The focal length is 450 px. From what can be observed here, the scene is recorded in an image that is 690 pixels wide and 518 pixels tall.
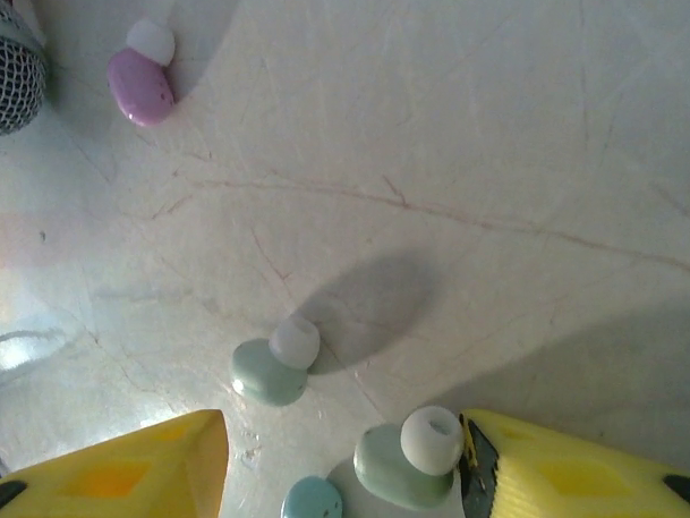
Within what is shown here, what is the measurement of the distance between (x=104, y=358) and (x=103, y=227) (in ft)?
0.180

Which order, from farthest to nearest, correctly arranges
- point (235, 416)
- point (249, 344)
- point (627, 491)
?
point (235, 416) → point (249, 344) → point (627, 491)

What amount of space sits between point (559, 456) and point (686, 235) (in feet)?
0.128

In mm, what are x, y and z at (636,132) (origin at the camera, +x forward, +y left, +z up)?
(70, -45, 20)

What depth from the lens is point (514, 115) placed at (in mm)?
79

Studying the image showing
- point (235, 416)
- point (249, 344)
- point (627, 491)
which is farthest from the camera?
point (235, 416)

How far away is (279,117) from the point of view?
0.355ft

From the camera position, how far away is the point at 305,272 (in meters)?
0.111

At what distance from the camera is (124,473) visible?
6.9 centimetres

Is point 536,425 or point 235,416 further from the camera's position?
point 235,416

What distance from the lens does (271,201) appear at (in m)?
0.114

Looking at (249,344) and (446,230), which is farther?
(249,344)

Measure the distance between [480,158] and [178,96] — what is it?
0.090 m

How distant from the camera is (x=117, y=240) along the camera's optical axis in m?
0.157

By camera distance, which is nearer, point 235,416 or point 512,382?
point 512,382

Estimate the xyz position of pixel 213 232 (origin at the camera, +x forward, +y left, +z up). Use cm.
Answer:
(12.8, 3.8, 0.8)

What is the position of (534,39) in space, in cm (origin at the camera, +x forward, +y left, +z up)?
(7.6, -3.2, 3.7)

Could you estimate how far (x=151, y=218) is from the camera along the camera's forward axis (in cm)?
14.4

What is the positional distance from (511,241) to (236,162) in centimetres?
7.3

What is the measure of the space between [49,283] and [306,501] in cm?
15.7

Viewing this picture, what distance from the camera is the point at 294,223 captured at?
4.36 inches

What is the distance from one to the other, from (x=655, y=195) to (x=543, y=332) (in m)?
0.029

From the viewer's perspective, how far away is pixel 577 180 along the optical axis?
0.247 ft
